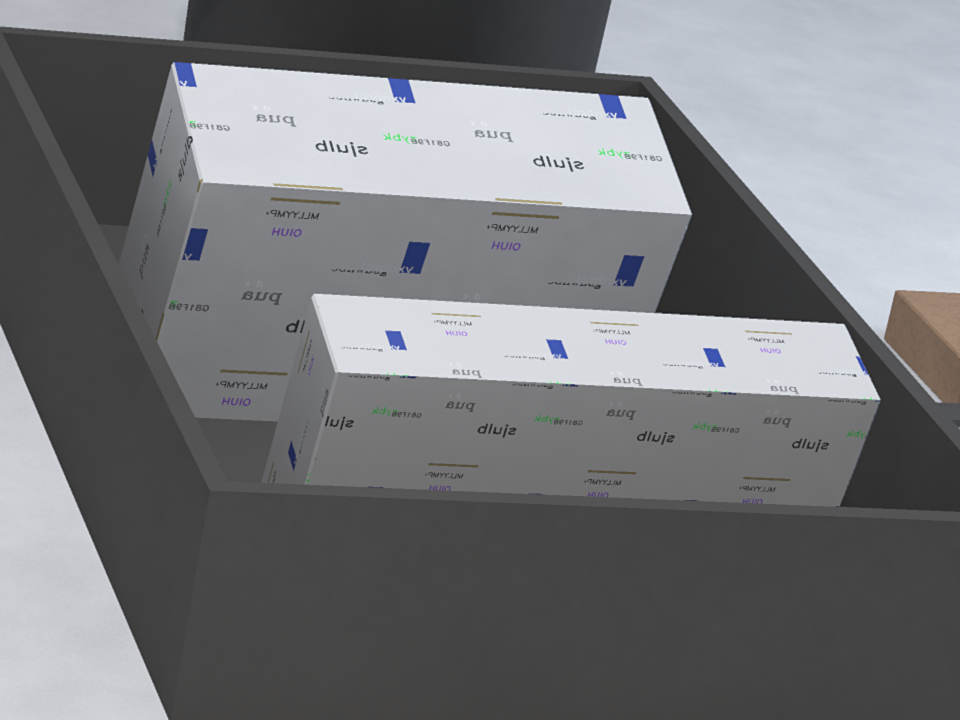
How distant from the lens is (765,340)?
1273mm

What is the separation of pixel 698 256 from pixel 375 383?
1.007ft

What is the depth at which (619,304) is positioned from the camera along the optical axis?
1.38 m

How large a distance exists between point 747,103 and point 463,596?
64.7 centimetres

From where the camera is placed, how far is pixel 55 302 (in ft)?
4.42

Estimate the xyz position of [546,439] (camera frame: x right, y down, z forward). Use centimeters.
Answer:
(2.0, 2.4, 124.1)

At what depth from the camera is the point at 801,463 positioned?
1271mm

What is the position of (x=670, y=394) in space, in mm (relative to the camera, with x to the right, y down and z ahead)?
(58, 10, 1241)

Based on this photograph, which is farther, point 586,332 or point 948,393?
point 948,393

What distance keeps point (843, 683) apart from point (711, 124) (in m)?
0.56

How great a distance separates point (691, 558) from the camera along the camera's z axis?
120.8 cm

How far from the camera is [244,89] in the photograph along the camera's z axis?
1348mm

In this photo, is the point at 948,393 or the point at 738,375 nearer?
the point at 738,375

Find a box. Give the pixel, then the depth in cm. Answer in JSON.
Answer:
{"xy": [382, 211], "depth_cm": 133.0}

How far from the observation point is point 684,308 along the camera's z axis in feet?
4.94

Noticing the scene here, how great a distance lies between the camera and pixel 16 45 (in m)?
1.48

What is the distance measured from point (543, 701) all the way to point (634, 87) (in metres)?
0.40

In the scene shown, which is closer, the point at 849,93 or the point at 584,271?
the point at 584,271
